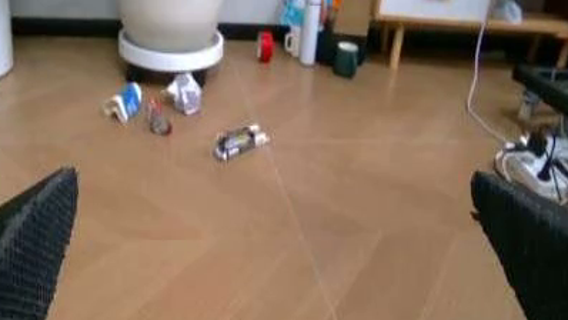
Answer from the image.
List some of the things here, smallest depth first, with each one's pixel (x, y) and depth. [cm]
dark green cup: [346, 62], 178.5 cm
red tape roll: [266, 42], 184.5 cm

